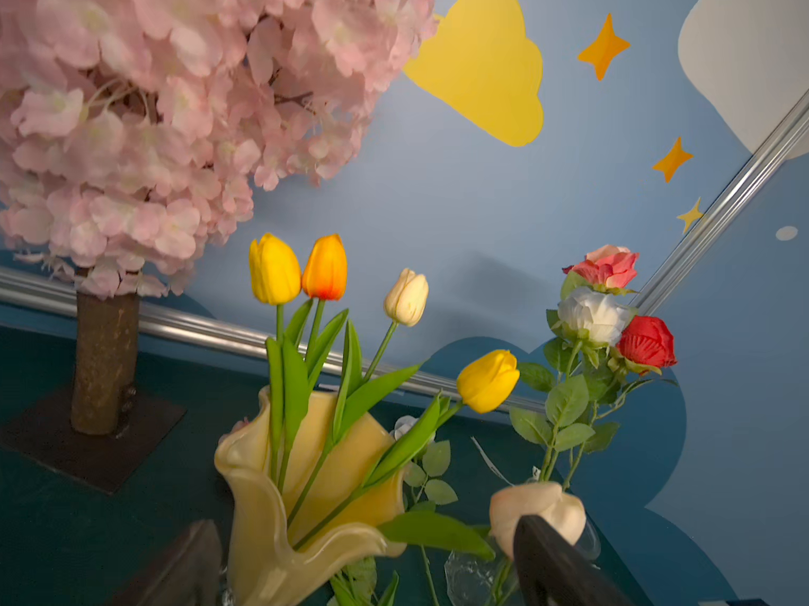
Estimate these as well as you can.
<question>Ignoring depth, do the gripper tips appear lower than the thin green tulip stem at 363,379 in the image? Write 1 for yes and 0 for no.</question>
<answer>1</answer>
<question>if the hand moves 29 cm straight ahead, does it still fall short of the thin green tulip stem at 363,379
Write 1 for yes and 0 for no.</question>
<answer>0</answer>
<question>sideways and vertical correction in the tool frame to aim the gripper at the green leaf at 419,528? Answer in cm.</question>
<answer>3.1 to the right / 12.1 down</answer>
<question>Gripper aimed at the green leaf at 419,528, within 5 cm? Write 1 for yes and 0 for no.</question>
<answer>0</answer>
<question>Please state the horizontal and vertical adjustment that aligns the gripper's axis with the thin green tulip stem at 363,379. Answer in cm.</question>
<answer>0.6 to the left / 9.6 down</answer>
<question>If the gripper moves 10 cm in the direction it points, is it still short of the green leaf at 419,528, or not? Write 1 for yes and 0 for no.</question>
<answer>0</answer>
